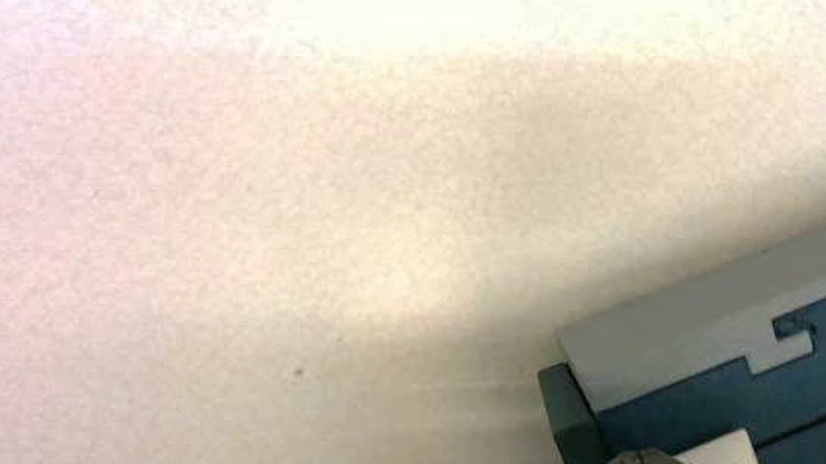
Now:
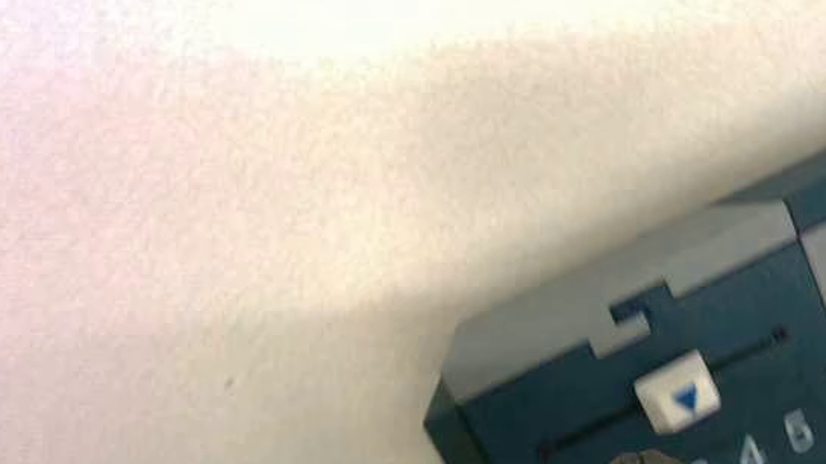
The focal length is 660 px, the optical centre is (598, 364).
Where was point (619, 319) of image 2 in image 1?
[780, 332]
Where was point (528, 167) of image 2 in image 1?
[642, 167]
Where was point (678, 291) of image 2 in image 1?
out of view
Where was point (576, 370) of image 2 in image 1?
[728, 386]
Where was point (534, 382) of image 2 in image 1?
[681, 397]
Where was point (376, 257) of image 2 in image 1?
[471, 248]
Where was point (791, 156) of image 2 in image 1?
out of view
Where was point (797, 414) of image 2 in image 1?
out of view
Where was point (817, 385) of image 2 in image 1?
out of view
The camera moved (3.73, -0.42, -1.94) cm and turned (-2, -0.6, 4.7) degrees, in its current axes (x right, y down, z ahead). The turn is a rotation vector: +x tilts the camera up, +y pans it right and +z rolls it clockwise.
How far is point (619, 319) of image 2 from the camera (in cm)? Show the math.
Match in image 1: (780, 332)
Lens distortion: small
Without the rotation = (780, 332) rotated by (2, 0.6, -4.7) degrees = (784, 294)
Parallax in x = 784 - 619 = 165 px
Pixels from centre = 784 - 598 = 186 px
Depth = (focal length * move right - pixels from centre * move ahead) / parallax = (660 * 3.73 - 186 * (-1.94)) / 165 = (2461.8 - (-360.84)) / 165 = 2822.64 / 165 = 17.1 cm
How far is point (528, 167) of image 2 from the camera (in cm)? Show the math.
Match in image 1: (642, 167)
Lens distortion: small
Without the rotation = (642, 167) rotated by (2, 0.6, -4.7) degrees = (632, 138)
Parallax in x = 632 - 528 = 104 px
Pixels from centre = 632 - 598 = 34 px
Depth = (focal length * move right - pixels from centre * move ahead) / parallax = (660 * 3.73 - 34 * (-1.94)) / 104 = (2461.8 - (-65.96)) / 104 = 2527.76 / 104 = 24.3 cm
